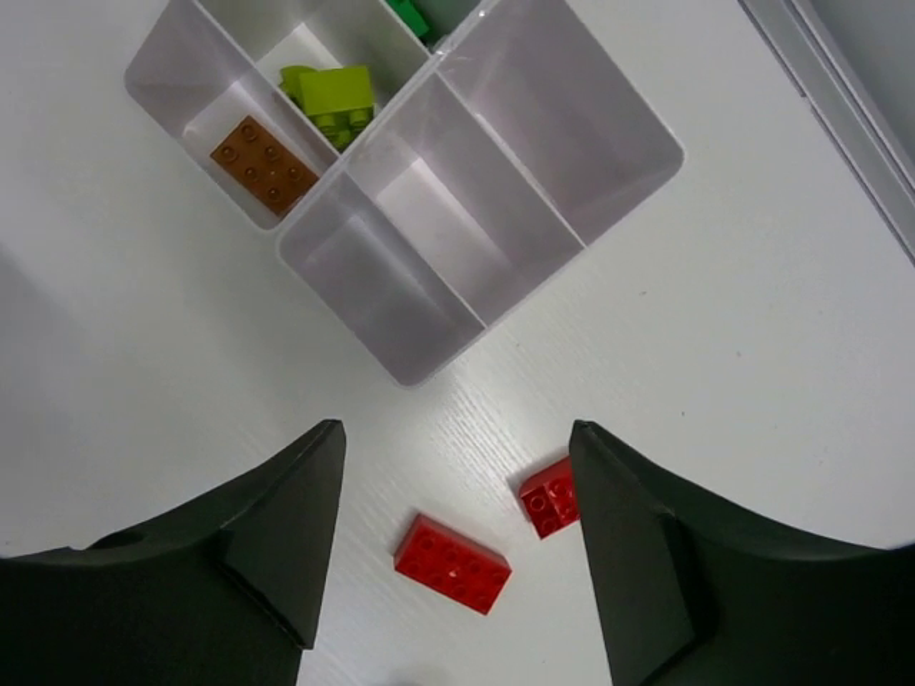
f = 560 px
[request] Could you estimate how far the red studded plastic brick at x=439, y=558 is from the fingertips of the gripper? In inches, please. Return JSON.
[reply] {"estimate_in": 8.1}
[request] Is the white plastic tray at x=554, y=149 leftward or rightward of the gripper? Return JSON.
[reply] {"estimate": "right"}
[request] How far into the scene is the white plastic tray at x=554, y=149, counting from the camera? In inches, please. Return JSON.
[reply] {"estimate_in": 11.6}
